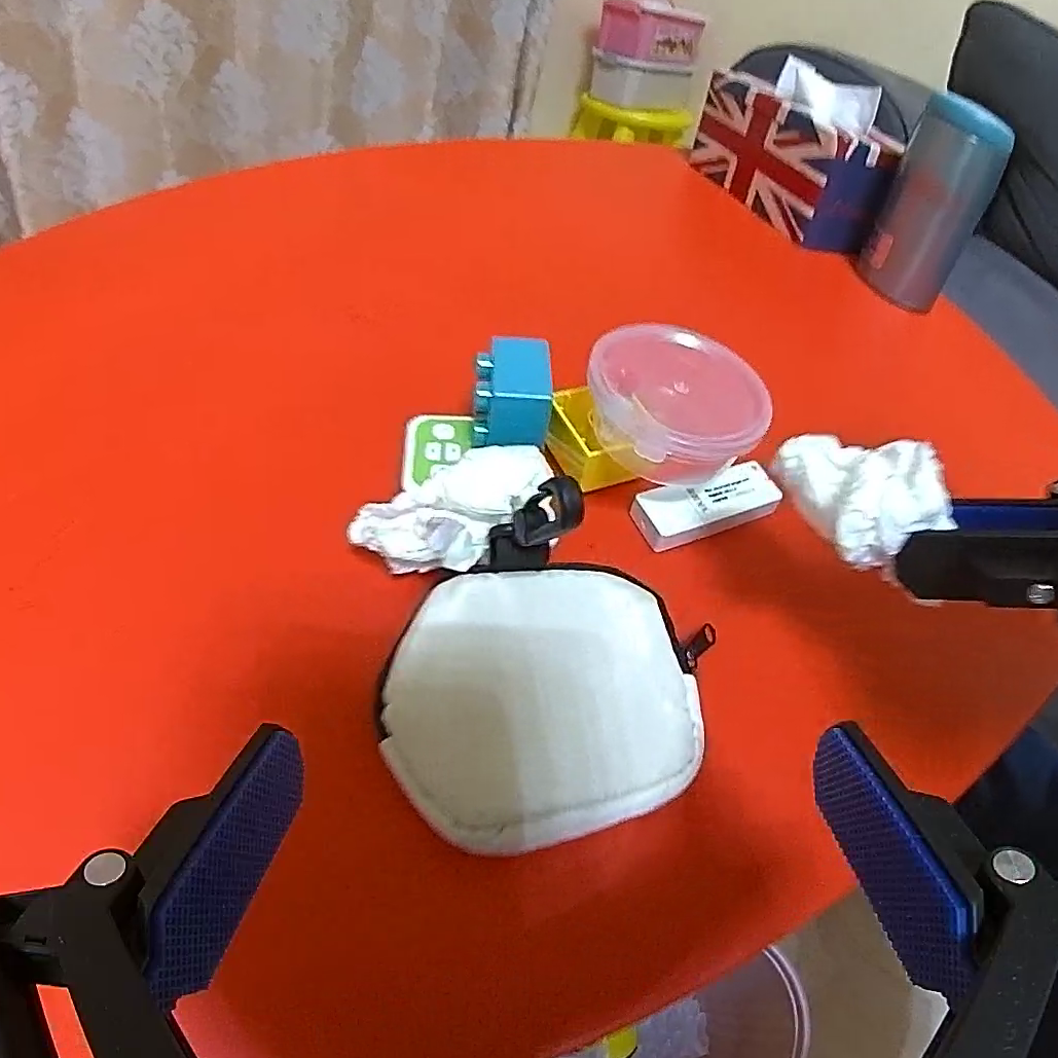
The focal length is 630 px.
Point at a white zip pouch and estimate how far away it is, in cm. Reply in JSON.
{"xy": [541, 718], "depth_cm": 14.9}
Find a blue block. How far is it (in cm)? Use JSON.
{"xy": [515, 389], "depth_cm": 18.8}
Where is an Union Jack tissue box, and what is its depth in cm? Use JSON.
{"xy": [790, 147], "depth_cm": 36.1}
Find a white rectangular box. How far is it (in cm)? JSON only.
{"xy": [707, 507], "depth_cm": 21.2}
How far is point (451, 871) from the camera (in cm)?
14.0
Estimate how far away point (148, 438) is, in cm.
20.4
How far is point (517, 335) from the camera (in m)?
0.269
